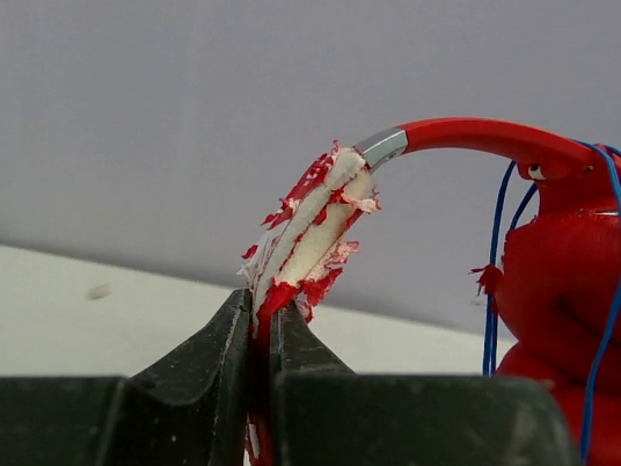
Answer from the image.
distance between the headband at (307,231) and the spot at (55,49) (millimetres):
434
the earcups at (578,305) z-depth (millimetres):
159
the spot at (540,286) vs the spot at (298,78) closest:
spot at (540,286)
